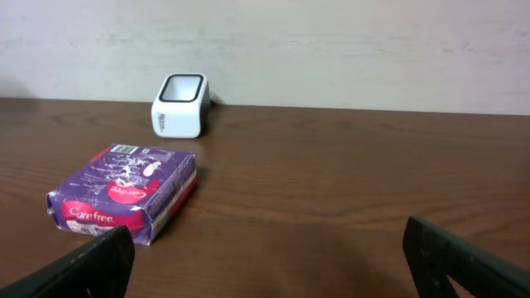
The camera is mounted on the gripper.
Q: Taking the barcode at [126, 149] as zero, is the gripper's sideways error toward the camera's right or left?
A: Right.
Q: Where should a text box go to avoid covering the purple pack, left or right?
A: Right.
